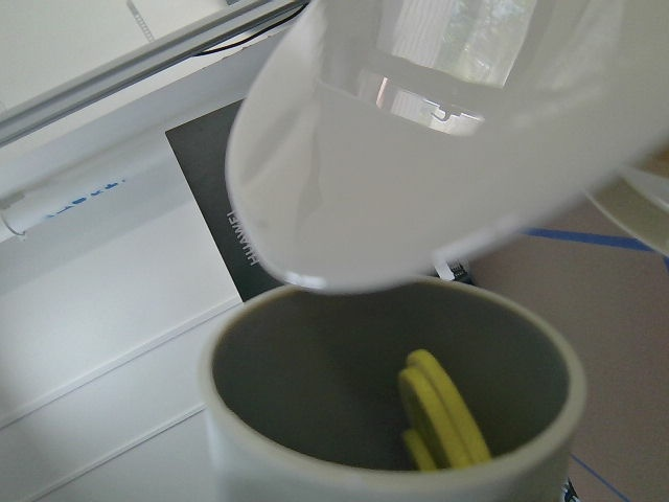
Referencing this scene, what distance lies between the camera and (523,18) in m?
0.153

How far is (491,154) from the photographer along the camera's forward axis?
14.9 centimetres

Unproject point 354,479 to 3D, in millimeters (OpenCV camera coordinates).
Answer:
(3, 35, 74)

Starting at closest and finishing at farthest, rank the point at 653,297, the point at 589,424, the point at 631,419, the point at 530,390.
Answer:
the point at 530,390, the point at 653,297, the point at 631,419, the point at 589,424

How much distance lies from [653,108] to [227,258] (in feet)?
2.488

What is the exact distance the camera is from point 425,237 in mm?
148

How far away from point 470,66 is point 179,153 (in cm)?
81.8

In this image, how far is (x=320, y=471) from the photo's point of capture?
0.243 ft

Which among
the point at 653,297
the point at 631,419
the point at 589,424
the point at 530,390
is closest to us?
the point at 530,390

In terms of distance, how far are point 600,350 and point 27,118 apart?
732 mm

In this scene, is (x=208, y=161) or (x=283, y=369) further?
(x=208, y=161)

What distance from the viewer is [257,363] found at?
0.422ft

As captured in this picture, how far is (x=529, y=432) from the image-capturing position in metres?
0.117

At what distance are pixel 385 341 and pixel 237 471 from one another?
6.7 centimetres

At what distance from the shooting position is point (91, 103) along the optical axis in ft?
2.097

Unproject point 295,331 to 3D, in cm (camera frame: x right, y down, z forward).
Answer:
(-1.1, 2.3, 13.7)

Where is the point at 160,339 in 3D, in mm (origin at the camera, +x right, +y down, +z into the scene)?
(-937, 481, 2586)

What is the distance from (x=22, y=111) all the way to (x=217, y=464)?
26.70 inches

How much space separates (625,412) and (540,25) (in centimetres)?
50.3

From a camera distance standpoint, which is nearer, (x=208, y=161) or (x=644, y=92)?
(x=644, y=92)

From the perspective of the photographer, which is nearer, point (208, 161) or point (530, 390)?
point (530, 390)

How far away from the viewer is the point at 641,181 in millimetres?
148

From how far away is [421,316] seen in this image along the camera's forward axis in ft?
0.460
